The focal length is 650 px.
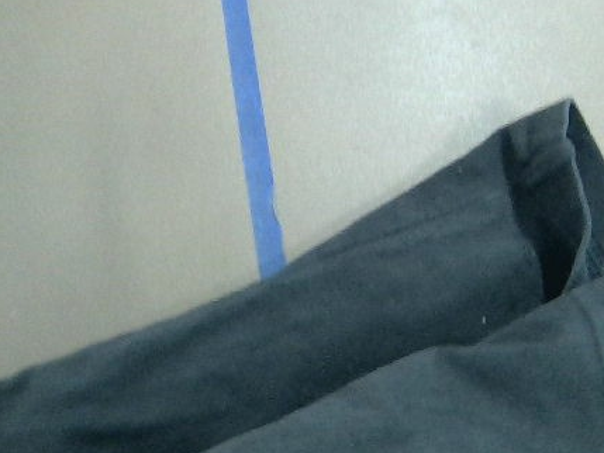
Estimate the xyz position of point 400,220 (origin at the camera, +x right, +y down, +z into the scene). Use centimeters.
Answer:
(3.5, -0.2, 23.1)

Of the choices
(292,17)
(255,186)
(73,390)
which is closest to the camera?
(73,390)

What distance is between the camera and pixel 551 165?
0.758 feet

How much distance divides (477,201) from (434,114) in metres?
0.039

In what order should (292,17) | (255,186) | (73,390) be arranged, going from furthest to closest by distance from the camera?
(292,17)
(255,186)
(73,390)

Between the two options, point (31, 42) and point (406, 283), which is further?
point (31, 42)

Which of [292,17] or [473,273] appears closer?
[473,273]

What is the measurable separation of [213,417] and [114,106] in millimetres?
122

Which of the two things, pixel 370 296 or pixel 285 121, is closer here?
pixel 370 296

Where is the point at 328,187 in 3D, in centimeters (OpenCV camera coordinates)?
(1.0, -1.4, 23.8)

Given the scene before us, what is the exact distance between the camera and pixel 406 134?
24.4cm

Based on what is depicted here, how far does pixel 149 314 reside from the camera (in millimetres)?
226

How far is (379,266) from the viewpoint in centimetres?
22.5

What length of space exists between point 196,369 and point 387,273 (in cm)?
7.2

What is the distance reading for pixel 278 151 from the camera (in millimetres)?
244

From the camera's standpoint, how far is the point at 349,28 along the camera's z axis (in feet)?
0.848

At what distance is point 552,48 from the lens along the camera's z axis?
0.253 m

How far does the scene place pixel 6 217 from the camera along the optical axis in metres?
0.239

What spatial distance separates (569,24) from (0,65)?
0.224 metres

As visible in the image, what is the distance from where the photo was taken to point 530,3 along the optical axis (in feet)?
0.852

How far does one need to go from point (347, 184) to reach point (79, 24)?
0.412ft

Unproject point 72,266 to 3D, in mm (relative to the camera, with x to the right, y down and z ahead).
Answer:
(-80, 14, 233)

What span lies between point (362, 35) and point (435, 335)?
0.398 feet
